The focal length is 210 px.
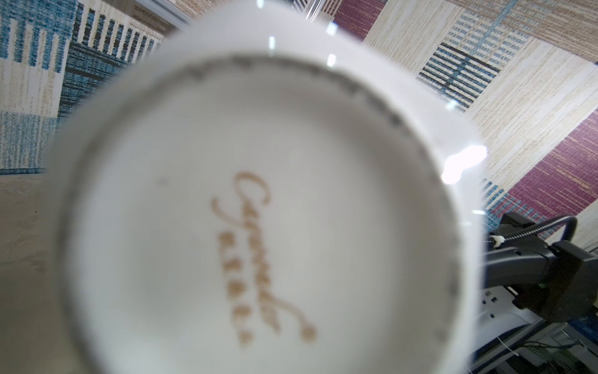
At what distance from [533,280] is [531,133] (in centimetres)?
45.0

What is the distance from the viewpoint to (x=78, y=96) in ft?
1.38

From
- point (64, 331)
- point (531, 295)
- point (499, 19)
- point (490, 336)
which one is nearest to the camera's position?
point (64, 331)

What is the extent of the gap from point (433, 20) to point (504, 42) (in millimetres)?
179

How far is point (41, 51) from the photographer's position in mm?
351

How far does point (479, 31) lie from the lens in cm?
55.1

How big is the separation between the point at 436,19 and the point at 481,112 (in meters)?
0.28

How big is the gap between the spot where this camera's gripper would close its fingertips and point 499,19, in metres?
0.82

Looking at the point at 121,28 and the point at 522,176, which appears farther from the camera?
the point at 522,176

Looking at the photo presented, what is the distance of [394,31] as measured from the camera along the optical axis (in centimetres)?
63.7

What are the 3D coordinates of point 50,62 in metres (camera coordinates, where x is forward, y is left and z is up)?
(0.366, 0.414, 0.194)

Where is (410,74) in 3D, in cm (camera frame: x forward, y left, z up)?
(62.9, -37.1, 29.8)

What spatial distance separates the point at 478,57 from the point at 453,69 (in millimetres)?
56

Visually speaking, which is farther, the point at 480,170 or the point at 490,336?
the point at 480,170

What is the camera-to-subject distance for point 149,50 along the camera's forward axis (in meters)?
0.47

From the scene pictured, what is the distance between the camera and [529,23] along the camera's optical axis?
1.677 ft

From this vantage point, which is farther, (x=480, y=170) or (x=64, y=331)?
(x=480, y=170)

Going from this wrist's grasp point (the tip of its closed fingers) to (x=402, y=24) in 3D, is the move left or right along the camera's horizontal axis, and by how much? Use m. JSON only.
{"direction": "right", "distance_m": 0.348}

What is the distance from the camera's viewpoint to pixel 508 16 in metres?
0.53

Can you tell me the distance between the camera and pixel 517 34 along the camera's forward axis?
522 mm

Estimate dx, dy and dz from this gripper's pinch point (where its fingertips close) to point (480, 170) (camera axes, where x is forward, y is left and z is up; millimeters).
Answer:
(481, -533, 77)

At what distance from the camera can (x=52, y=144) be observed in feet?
1.41

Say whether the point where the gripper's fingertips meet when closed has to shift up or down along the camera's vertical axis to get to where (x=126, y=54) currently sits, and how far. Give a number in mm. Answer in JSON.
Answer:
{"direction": "up", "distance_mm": 298}

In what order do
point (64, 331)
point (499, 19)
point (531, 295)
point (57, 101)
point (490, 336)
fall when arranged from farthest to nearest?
1. point (499, 19)
2. point (57, 101)
3. point (490, 336)
4. point (531, 295)
5. point (64, 331)

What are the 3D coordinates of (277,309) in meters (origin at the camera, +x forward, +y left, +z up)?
(0.056, 0.003, -0.032)

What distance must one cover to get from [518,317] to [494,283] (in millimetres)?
106

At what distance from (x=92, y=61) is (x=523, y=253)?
768mm
